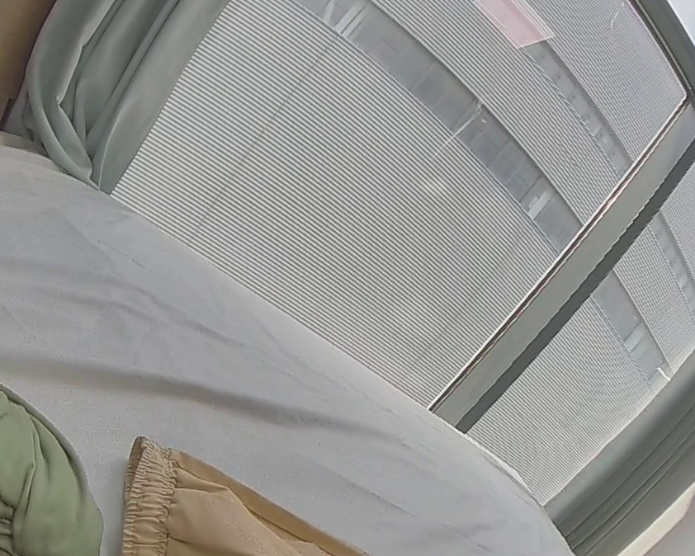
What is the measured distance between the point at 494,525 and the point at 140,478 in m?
0.775

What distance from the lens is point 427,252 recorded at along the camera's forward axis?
136.8 centimetres

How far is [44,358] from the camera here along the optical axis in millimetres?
317

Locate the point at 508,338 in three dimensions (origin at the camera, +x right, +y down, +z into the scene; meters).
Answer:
(0.566, 0.192, 1.472)

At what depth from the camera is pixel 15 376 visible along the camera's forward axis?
0.277 meters

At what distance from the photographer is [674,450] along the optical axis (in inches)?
60.66

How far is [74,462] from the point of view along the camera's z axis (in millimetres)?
216

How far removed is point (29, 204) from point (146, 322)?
31.9 cm

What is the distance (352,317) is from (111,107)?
2.874 feet

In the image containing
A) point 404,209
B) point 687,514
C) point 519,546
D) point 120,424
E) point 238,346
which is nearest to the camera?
point 120,424

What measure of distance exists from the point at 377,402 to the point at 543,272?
876 millimetres

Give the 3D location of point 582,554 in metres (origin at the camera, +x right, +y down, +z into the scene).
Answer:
(1.148, 1.198, 1.582)

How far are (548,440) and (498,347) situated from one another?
18.52 inches

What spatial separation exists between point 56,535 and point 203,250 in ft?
3.517

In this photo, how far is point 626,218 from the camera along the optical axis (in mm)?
1388

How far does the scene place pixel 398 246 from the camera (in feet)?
4.398

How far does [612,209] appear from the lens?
1.445m

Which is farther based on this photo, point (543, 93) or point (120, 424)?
point (543, 93)

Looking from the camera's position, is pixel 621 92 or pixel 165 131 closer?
pixel 165 131

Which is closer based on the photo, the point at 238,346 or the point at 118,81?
the point at 238,346

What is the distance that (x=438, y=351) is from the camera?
146.8cm

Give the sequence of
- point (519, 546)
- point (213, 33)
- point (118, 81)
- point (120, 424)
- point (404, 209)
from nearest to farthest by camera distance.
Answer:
point (120, 424) → point (519, 546) → point (118, 81) → point (213, 33) → point (404, 209)

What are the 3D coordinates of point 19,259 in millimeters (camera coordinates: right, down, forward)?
(-383, -46, 436)
